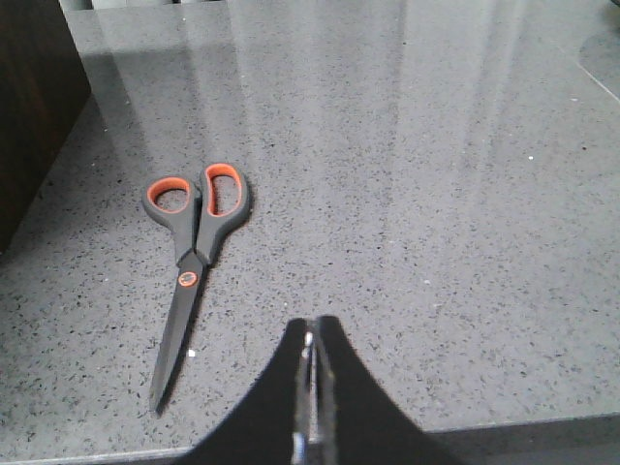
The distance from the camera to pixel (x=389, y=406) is eight centimetres.
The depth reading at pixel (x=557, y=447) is twenty-three centimetres.
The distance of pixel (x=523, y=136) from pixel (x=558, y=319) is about nineteen centimetres.
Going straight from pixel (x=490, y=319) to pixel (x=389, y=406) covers twenty-two centimetres.
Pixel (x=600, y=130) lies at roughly forty-one centimetres from the camera.
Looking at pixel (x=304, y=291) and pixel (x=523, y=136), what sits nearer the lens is pixel (x=304, y=291).
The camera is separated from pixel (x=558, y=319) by twenty-seven centimetres.
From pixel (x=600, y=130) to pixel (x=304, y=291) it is thirty centimetres.
